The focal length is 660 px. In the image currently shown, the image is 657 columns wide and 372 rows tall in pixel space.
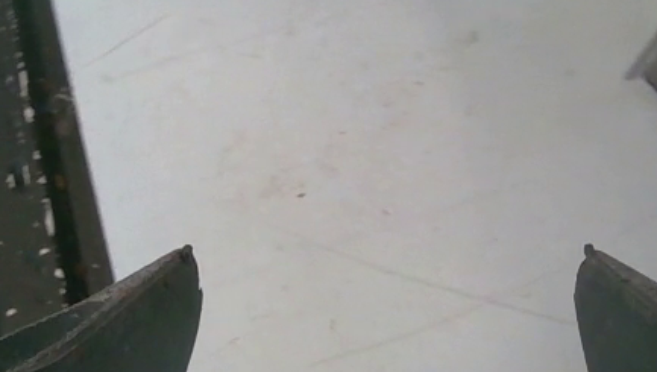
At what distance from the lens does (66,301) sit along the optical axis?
400mm

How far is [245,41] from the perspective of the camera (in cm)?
45.6

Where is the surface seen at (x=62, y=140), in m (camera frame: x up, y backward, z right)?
(0.029, -0.441, -0.170)

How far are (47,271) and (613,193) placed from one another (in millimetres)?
351

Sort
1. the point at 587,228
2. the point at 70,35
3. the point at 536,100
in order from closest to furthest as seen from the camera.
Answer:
the point at 587,228 < the point at 536,100 < the point at 70,35

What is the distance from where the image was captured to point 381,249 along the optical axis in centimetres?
39.9

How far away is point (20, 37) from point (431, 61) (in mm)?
281

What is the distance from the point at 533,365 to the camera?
369 millimetres

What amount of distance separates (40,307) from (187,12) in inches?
8.44

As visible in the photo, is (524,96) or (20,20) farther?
(20,20)

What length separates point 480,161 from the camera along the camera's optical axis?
0.415 metres

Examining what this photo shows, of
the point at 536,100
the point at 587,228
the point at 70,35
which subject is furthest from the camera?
the point at 70,35

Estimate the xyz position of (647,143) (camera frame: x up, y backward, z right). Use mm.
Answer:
(28, -411, 210)

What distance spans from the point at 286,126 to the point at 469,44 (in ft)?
0.453

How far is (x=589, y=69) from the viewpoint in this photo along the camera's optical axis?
432 millimetres

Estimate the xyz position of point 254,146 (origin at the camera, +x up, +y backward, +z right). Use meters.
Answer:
(0.025, -0.429, -0.046)

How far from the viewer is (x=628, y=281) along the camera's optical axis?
0.375 ft

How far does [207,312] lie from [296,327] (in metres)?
0.054

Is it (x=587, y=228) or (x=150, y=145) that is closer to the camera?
(x=587, y=228)

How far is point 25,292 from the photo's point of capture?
403mm

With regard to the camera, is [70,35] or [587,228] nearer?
[587,228]

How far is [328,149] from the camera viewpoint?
42.5cm

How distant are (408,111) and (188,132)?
0.144 meters
